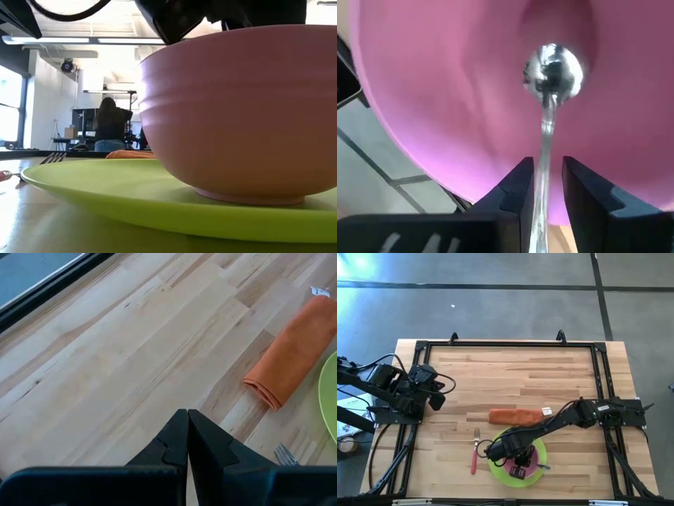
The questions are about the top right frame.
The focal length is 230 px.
Would moving the gripper 4 cm in its pointing direction leave it still before the small silver spoon seen at <553, 70>? Answer in JSON.
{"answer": false}

wrist cam says up or down from the tool axis for the small silver spoon seen at <553, 70>? Answer in JSON.
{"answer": "up"}

How far does the small silver spoon seen at <553, 70> sit to either side of the jaws? Measure in cm. Answer in JSON. Count left as positive.
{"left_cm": -0.3}

